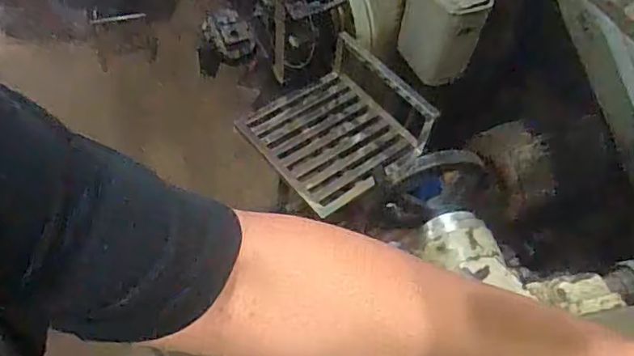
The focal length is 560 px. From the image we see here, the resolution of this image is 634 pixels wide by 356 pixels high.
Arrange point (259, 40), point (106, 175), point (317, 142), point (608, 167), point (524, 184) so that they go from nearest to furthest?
point (106, 175) → point (317, 142) → point (524, 184) → point (608, 167) → point (259, 40)

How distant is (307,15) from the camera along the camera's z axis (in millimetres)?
1406

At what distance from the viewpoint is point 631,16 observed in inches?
32.98

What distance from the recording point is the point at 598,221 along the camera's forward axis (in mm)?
1837

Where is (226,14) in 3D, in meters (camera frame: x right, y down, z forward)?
(-0.410, -0.738, 2.531)

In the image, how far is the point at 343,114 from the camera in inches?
53.62

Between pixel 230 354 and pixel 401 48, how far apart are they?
44.40 inches

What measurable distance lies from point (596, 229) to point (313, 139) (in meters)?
1.10

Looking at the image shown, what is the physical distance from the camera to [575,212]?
1860mm

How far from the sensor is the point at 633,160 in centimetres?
169.8

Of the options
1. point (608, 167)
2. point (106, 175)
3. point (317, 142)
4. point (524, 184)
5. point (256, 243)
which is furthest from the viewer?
point (608, 167)

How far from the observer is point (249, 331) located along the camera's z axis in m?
0.37

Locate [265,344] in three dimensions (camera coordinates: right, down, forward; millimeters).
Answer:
(-34, 111, 376)

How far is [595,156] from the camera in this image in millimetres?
1750

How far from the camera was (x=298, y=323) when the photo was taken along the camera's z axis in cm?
37.2

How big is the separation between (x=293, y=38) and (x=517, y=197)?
71.8cm

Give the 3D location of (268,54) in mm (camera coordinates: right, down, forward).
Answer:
(-215, -541, 2461)

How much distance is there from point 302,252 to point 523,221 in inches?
68.03

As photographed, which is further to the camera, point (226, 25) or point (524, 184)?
point (226, 25)

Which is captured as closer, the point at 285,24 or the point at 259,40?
the point at 285,24

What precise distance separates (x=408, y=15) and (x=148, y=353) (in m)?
1.14

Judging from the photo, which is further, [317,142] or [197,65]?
[197,65]

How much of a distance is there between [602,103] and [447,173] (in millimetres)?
1118
